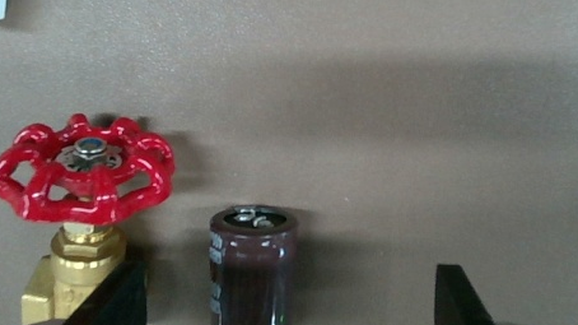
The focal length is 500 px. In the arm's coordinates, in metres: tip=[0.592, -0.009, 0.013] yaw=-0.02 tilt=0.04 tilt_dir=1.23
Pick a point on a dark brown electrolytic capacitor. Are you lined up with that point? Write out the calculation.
Dark brown electrolytic capacitor: at (251, 303)
Going straight down, the gripper lands at: (290, 291)
Offset right in the picture ~ -0.012 m
Offset up in the picture ~ 0.000 m
Picture right, in the arm's axes = (cos(yaw), sin(yaw)) = (cos(-0.02), sin(-0.02)) = (1.000, -0.020)
Picture up, in the arm's axes = (-sin(yaw), cos(yaw)) = (0.020, 1.000)
Move = offset right * picture right + offset up * picture up = -0.012 * (1.000, -0.020) + 0.000 * (0.020, 1.000) = (-0.012, 0.000) m
New position = tip + move = (0.592, -0.009) + (-0.012, 0.000) = (0.580, -0.009) m
Distance to move = sqrt((-0.012)**2 + 0.000**2) = 0.012 m
Lined up (within 0.02 m)? 0.012 < 0.02, so yes
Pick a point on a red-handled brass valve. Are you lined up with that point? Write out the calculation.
Red-handled brass valve: at (80, 172)
Going straight down, the gripper lands at: (290, 291)
Offset right in the picture ~ -0.058 m
Offset up in the picture ~ 0.045 m
Picture right, in the arm's axes = (cos(yaw), sin(yaw)) = (cos(-0.02), sin(-0.02)) = (1.000, -0.020)
Picture up, in the arm's axes = (-sin(yaw), cos(yaw)) = (0.020, 1.000)
Move = offset right * picture right + offset up * picture up = -0.058 * (1.000, -0.020) + 0.045 * (0.020, 1.000) = (-0.057, 0.046) m
New position = tip + move = (0.592, -0.009) + (-0.057, 0.046) = (0.535, 0.037) m
Distance to move = sqrt((-0.057)**2 + 0.046**2) = 0.073 m
Lined up (within 0.02 m)? 0.073 >= 0.02, so no
